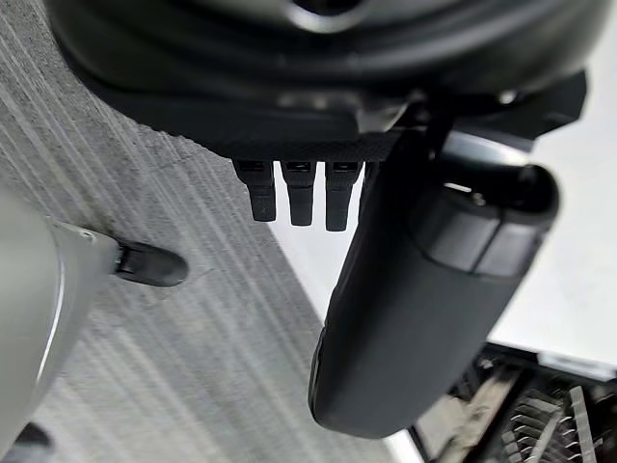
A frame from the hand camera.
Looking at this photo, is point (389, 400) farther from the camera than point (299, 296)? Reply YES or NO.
NO
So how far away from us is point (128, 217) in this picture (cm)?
approx. 53 cm
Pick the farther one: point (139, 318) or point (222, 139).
point (139, 318)
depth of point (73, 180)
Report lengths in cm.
approx. 49 cm
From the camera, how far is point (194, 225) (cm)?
approx. 58 cm
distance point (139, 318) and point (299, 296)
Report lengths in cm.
approx. 33 cm
